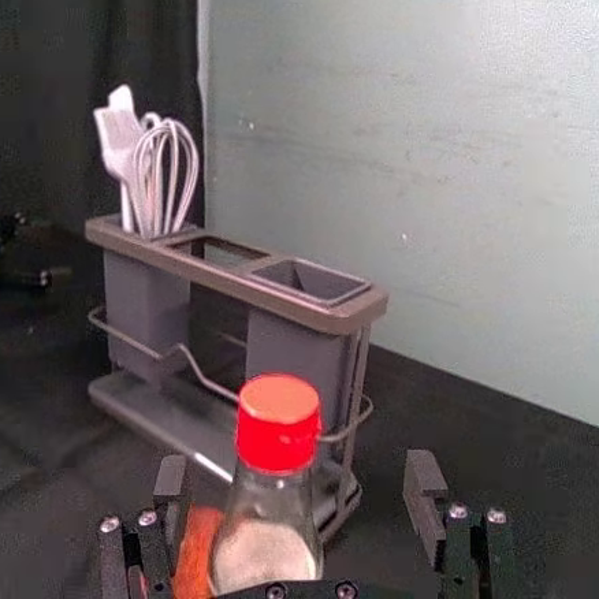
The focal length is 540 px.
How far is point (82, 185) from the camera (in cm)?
97.1
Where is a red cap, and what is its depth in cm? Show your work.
Pixel: (278, 413)
Edges: (278, 374), (278, 472)
Apparent size = 472 - 374 = 98 px
Real size ≈ 3.5 cm
Depth = focal length · real size / apparent size = 540 · 3.5 / 98 = 19.3 cm
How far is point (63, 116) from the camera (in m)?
0.91
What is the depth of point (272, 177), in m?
0.98
